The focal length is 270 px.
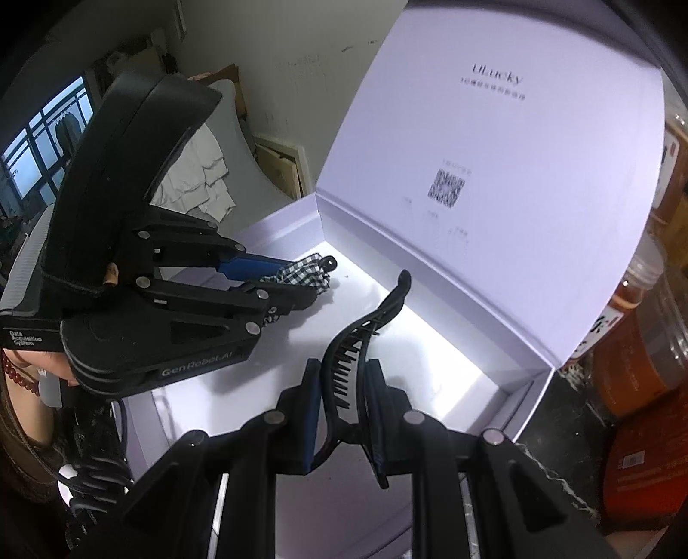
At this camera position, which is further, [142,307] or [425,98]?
[425,98]

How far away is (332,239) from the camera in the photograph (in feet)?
0.79

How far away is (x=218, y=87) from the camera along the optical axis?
0.55 metres

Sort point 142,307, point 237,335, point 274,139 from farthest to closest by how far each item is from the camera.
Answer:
point 274,139 > point 237,335 > point 142,307

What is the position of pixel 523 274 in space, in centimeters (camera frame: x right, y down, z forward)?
(9.5, -1.2, 11.4)

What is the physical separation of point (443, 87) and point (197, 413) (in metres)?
0.29

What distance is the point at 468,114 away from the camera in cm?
11.7

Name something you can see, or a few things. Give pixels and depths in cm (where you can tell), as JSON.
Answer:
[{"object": "orange jar", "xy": [645, 327]}, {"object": "black hair clip", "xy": [361, 340], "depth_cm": 13.4}]

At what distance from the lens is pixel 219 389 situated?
0.18 metres

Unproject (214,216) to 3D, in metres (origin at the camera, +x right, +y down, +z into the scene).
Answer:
(-0.380, -0.245, 0.701)

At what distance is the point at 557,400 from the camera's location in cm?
14.0

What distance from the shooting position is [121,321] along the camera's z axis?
0.07 m

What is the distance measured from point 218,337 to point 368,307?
5.08 inches

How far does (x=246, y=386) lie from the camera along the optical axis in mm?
177

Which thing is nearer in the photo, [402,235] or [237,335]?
[237,335]

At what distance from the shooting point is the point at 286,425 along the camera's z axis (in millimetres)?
73

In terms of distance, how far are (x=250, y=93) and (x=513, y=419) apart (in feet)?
3.49

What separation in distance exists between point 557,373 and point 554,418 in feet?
0.12
